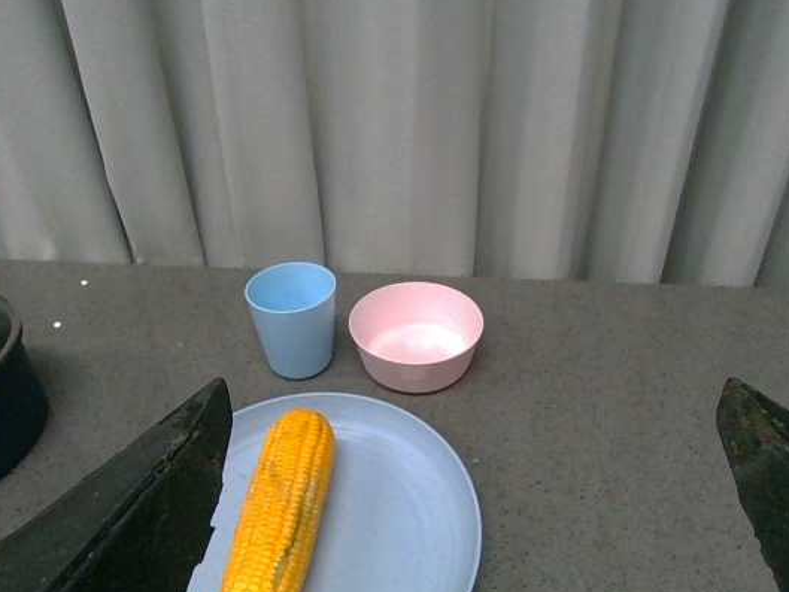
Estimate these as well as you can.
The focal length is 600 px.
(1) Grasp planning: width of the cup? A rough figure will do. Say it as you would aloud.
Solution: Seven centimetres
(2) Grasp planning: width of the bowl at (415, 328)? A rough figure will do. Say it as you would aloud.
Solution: Eleven centimetres
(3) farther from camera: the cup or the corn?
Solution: The cup
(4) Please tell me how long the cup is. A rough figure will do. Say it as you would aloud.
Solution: Ten centimetres
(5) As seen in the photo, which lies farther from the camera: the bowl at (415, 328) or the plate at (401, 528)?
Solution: The bowl
